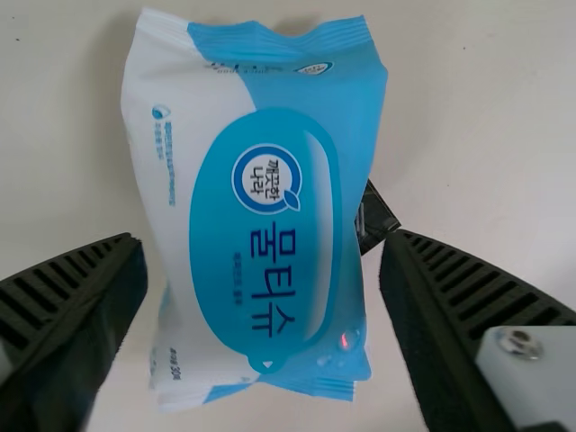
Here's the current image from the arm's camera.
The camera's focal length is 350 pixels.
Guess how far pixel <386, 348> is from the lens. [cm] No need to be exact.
roughly 18 centimetres
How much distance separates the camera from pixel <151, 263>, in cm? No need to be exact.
roughly 16 centimetres
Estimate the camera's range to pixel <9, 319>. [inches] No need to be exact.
roughly 3 inches
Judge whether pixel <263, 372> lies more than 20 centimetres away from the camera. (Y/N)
N
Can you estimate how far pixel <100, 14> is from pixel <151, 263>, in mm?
roughly 103 millimetres
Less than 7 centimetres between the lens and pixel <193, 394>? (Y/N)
N
